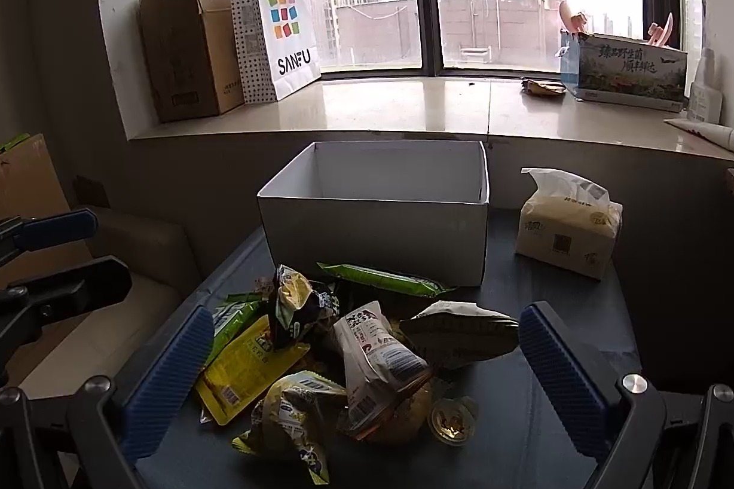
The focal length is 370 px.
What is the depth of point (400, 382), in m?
0.235
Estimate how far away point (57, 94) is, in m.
0.902
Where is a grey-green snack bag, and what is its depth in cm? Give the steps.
Location: (407, 284)
Edges: (322, 269), (446, 292)
Size in pixels = sqrt((446 - 322)^2 + (292 - 269)^2) = 126 px
Physical size: about 13.7 cm
Depth = focal length * physical size / size in pixels = 370 * 13.7 / 126 = 40.2 cm
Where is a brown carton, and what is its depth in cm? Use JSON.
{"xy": [184, 15], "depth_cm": 77.5}
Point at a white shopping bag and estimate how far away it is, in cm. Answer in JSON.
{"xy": [278, 58], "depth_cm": 94.9}
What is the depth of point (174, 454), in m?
0.258
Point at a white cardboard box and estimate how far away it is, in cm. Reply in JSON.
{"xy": [400, 206], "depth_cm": 41.3}
